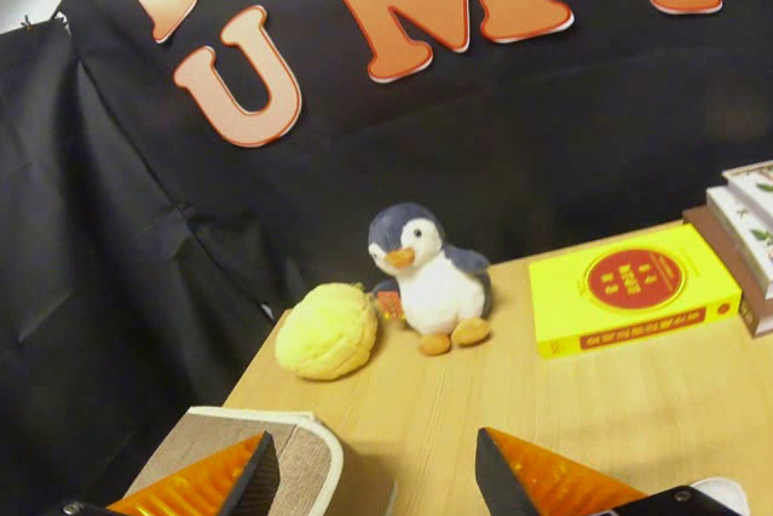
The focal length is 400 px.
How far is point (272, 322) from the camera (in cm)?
117.0
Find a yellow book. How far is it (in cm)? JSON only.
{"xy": [630, 288], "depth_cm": 42.7}
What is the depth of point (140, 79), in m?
0.79
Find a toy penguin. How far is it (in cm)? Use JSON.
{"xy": [431, 279], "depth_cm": 52.9}
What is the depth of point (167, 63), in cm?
73.1
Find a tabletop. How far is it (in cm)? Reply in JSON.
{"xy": [673, 406], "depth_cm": 30.0}
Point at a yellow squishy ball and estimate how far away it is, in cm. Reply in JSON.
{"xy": [326, 332], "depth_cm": 55.5}
